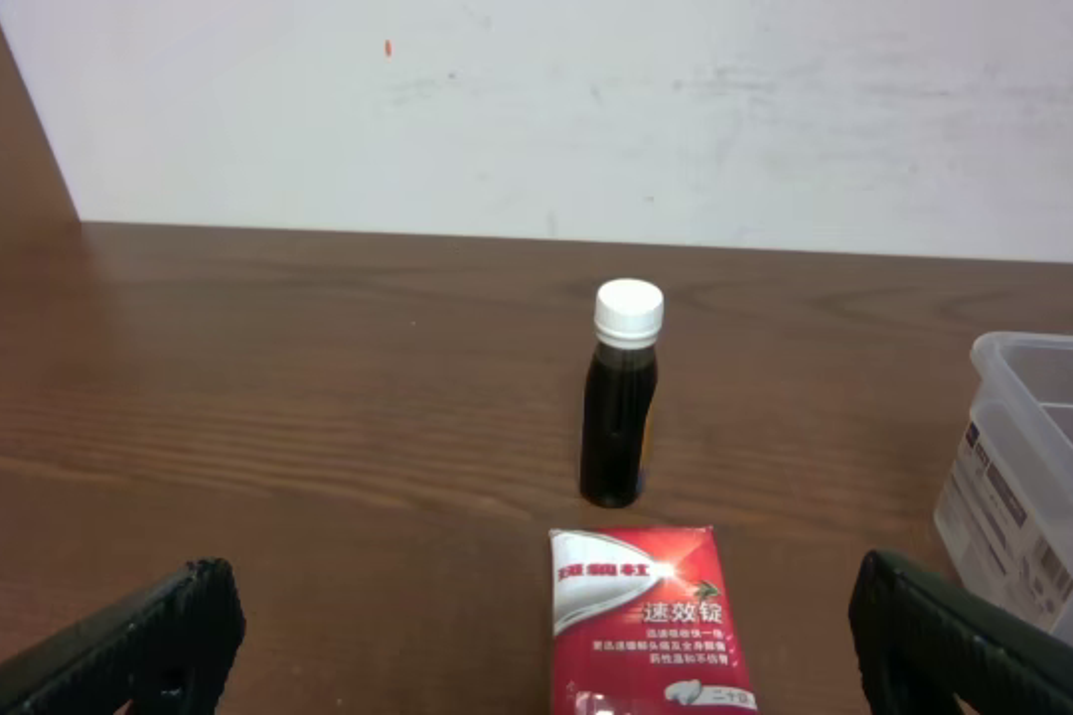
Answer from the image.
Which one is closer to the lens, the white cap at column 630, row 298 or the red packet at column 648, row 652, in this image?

The red packet.

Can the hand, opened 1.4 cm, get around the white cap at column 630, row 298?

No.

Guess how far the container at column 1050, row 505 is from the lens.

22.8 cm.

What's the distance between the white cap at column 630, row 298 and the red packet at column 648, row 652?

14.0 cm.

